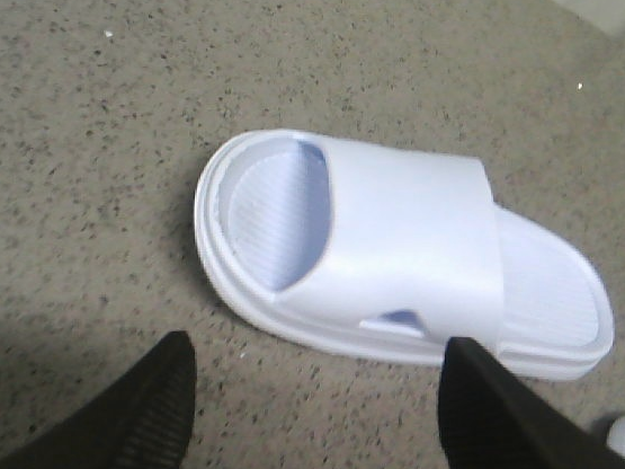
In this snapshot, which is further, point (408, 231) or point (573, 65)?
point (573, 65)

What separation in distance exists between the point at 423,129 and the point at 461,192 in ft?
0.356

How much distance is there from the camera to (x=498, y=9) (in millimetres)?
456

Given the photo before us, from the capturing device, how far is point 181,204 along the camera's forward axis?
23.6 centimetres

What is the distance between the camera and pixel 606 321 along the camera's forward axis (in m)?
0.301

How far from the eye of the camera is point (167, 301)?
0.215 metres

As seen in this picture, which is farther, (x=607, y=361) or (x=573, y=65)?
(x=573, y=65)

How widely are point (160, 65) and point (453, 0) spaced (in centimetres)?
26.4

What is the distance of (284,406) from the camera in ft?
0.726

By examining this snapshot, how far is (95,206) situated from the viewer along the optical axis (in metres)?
0.216

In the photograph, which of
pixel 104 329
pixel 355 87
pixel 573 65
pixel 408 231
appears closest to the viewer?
pixel 104 329

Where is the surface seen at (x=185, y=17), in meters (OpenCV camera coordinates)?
(-0.064, -0.110, 0.280)

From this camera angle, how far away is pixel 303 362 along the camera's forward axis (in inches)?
9.18

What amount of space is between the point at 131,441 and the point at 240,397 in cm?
14.1

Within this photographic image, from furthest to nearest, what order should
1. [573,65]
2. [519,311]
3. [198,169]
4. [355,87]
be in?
[573,65]
[355,87]
[519,311]
[198,169]

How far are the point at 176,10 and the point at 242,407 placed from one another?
194 millimetres

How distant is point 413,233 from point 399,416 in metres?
0.082

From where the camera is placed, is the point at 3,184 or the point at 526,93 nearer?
the point at 3,184

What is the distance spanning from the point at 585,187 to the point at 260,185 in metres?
0.282

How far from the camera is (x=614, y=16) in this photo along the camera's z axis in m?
0.546

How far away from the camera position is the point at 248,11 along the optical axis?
11.99 inches

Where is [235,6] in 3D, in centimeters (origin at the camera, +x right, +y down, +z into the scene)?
(-4.2, -12.5, 30.2)

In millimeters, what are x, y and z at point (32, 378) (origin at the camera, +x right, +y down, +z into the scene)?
(-90, 46, 183)
